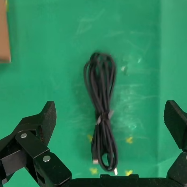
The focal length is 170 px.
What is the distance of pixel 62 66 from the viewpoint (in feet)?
0.912

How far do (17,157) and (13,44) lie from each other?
233mm

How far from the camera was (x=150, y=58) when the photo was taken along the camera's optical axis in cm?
25.4

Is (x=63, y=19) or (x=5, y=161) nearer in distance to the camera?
(x=5, y=161)

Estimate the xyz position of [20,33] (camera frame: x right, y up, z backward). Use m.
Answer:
(-0.116, 0.096, -0.280)

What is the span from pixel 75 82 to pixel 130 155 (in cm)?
15.1

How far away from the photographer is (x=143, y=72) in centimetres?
25.9

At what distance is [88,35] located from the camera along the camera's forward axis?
26.5cm

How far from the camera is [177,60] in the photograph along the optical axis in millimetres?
250

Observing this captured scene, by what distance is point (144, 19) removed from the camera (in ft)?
0.816

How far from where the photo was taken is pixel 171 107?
14.0 centimetres

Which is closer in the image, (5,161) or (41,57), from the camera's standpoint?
(5,161)

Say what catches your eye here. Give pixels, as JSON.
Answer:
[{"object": "coiled data cable", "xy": [104, 113]}]

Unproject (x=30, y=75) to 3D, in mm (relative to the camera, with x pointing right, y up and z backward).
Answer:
(-103, 30, -288)

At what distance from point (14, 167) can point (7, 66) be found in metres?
0.229

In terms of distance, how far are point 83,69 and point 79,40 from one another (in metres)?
0.045

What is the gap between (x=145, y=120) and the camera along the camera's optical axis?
269 mm
